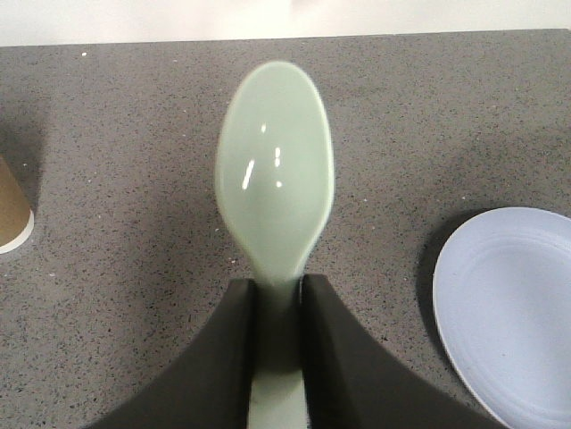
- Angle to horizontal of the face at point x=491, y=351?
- 2°
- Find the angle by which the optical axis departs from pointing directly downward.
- 29°
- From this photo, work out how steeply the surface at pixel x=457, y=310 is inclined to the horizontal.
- 24°
